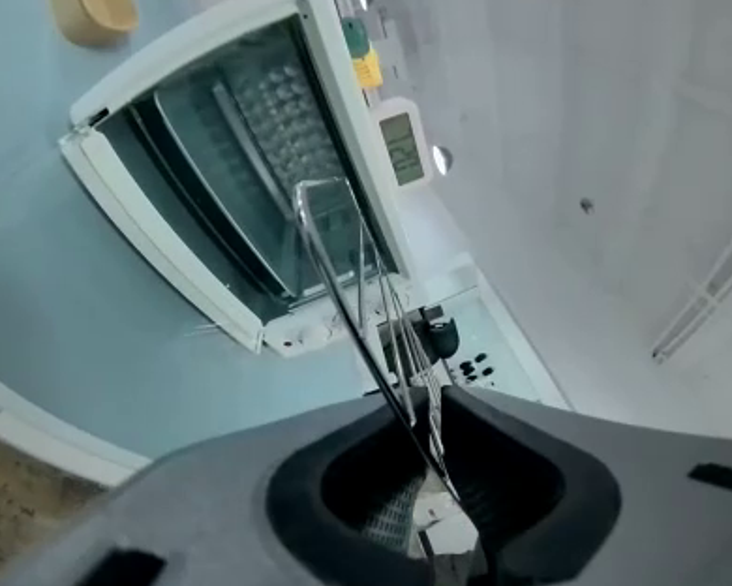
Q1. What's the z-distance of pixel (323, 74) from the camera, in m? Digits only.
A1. 0.19

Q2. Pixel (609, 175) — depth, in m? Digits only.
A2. 2.28

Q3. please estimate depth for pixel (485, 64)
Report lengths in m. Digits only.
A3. 3.26

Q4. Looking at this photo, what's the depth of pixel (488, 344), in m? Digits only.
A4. 5.08

